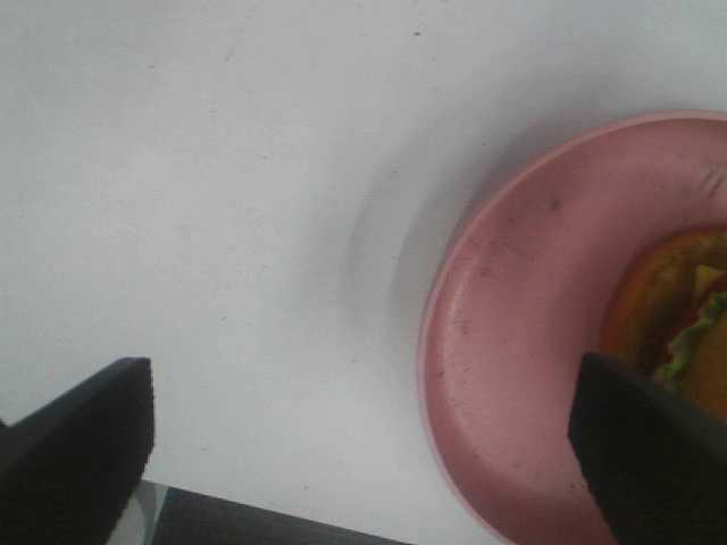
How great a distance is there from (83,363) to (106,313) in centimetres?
2.4

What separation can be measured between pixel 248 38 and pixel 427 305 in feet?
0.433

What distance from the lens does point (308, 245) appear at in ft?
0.791

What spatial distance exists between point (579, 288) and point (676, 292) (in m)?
0.038

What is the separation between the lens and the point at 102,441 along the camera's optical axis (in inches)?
3.83

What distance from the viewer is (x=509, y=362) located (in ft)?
0.848

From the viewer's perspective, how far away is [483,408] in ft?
0.855

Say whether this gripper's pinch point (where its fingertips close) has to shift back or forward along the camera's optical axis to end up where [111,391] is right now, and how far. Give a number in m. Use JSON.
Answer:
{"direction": "back", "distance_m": 0.020}

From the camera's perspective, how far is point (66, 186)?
0.227m

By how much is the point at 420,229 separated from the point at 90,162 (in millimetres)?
136

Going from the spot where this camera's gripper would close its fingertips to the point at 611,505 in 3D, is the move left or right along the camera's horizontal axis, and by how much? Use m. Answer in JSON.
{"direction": "right", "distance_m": 0.046}

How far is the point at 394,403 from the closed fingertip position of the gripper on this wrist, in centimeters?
14.4

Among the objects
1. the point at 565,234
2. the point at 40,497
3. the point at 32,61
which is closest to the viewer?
the point at 40,497

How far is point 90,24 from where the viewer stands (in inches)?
8.52

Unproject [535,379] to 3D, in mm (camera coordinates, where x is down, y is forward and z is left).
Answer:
(59, 261, -79)

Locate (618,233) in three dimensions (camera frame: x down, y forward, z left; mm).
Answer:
(-8, 253, -113)

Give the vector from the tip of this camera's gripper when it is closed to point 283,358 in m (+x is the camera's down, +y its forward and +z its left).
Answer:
(0.016, 0.129, 0.036)

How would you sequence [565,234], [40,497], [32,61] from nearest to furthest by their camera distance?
[40,497] < [32,61] < [565,234]

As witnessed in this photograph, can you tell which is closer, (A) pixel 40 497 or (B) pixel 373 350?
(A) pixel 40 497

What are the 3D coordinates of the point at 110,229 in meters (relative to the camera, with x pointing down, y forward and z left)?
(-0.008, 0.232, 0.103)

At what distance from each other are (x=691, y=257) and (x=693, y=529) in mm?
186

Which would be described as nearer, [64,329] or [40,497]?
[40,497]

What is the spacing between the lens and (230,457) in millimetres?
255

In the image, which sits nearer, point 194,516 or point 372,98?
point 372,98

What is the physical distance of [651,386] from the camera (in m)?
0.102

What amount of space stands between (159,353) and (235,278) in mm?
46

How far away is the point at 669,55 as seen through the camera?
24.3 centimetres
